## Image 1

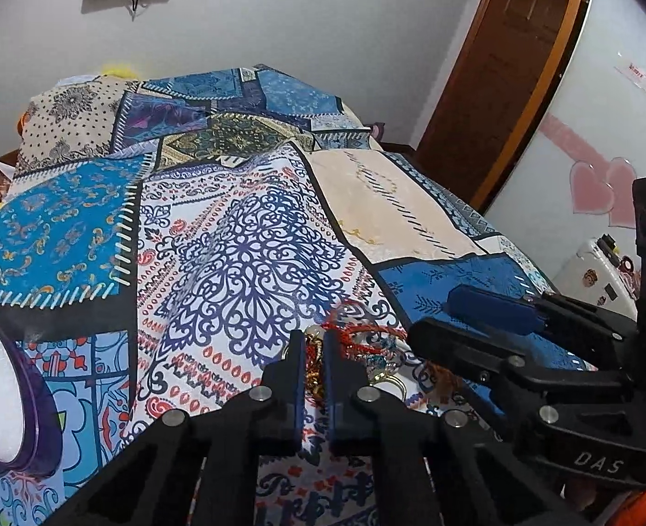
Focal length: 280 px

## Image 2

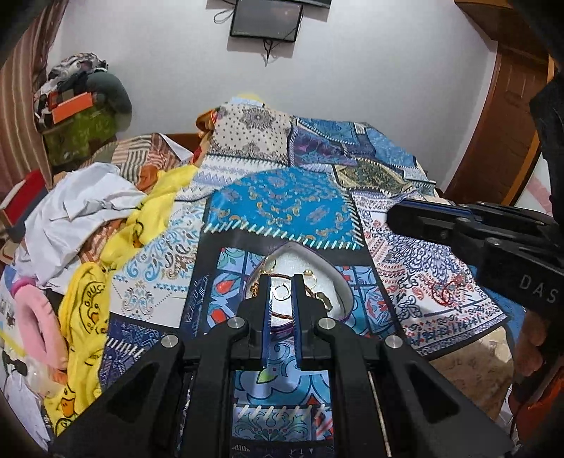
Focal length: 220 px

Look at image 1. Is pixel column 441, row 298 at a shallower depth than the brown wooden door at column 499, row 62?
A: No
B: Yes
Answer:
B
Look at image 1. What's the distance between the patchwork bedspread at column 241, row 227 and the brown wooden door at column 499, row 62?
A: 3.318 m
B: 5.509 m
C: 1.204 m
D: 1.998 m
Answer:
D
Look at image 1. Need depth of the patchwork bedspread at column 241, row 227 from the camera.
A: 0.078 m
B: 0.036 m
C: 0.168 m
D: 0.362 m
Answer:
C
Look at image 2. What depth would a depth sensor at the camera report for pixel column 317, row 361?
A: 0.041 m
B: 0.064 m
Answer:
B
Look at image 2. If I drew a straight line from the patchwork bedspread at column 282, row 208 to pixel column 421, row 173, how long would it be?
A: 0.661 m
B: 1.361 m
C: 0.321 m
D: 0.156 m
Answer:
A
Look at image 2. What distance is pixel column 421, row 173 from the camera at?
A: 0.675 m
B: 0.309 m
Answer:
A
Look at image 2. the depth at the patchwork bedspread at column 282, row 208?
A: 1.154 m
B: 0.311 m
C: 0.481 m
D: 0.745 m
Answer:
B
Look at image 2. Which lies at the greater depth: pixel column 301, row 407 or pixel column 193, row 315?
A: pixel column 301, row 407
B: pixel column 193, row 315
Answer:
B
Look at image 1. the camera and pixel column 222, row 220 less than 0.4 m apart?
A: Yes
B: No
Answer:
A
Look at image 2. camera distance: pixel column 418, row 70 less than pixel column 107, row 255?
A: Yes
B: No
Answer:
B
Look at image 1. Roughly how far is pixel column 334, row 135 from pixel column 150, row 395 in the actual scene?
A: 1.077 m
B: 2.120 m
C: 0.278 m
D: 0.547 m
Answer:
D
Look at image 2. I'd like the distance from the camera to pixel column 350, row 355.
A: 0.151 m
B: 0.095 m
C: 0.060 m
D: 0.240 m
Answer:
C
